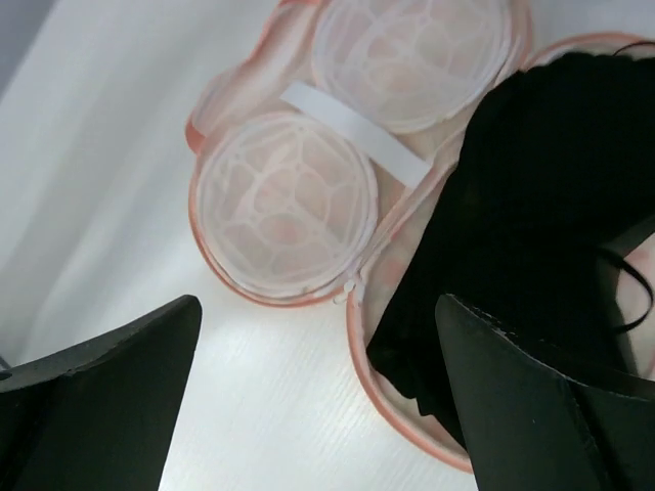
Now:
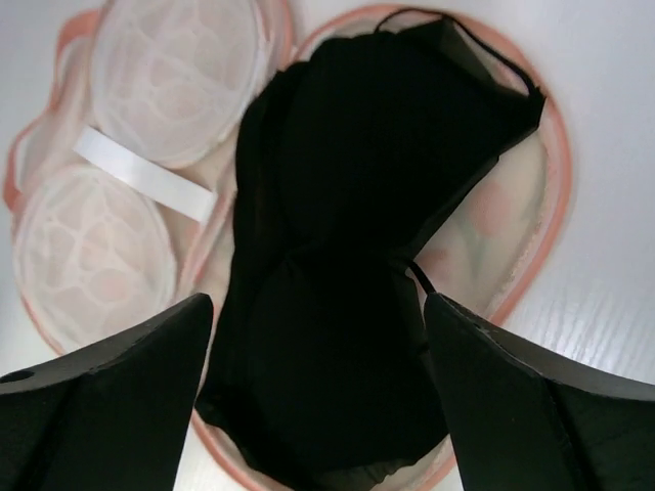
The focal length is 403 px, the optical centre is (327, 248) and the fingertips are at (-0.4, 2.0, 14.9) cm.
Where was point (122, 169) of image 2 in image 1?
[338, 123]
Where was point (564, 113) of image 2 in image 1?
out of view
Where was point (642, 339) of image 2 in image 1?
out of view
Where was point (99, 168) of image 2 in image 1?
[313, 118]
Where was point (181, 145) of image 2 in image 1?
[399, 115]
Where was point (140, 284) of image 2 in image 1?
[321, 233]
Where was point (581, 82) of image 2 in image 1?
out of view
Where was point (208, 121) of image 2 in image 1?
[428, 99]
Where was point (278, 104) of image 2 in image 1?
[517, 103]
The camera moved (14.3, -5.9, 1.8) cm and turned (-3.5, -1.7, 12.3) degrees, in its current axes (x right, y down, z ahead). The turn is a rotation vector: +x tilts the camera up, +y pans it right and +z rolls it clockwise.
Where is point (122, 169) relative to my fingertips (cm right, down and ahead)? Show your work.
Match in image 1: (338, 123)
Lens distortion: small
With the camera's turn undone = (338, 123) rotated by (3.5, 1.7, -12.3) degrees = (320, 95)
Shift in x = 320 - 122 = 198 px
Pixels from centre = 320 - 327 = -7 px
Depth = (focal length · move right - pixels from centre · move ahead) / shift = (403 · 14.3 - (-7) · 1.8) / 198 = (5762.9 - (-12.6)) / 198 = 5775.5 / 198 = 29.2 cm
Right of the camera ≈ -15.1 cm
Down from the camera ≈ -5.8 cm
Offset = (right, down, depth) - fingertips = (-15.1, -5.8, 29.2) - (-0.4, 2.0, 14.9) = (-14.7, -7.8, 14.3) cm
Is that point where the fingertips would close? no
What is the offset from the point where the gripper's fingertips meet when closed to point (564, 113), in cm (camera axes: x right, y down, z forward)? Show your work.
Match in image 1: out of view, so can't triangulate
Estimated depth ≈ 21.0 cm
Right of the camera ≈ 12.5 cm
Down from the camera ≈ -7.2 cm
Offset = (right, down, depth) - fingertips = (12.5, -7.2, 21.0) - (-0.4, 2.0, 14.9) = (12.9, -9.2, 6.1) cm
Is that point where the fingertips would close? no
